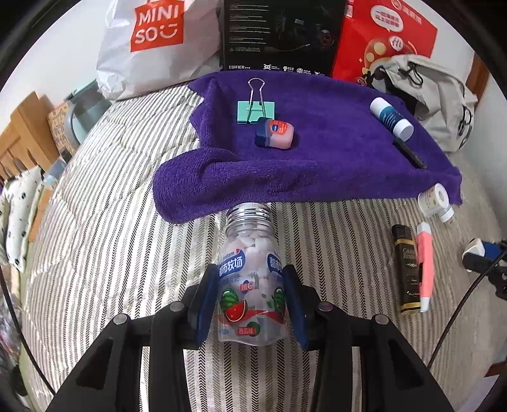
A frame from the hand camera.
### Hey, quick question: would the bottle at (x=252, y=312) be too wide for the gripper if the fingers open to 5 centimeters? Yes or no?
no

### Is the bottle supposed to come closer to the camera or go farther from the camera to get to the purple towel at (x=342, y=155)?
farther

### In comparison with the purple towel at (x=342, y=155), is the bottle positioned left or right in the photo?
left

### which way does the purple towel at (x=342, y=155) move in the image to get to the bottle, up or down?
down

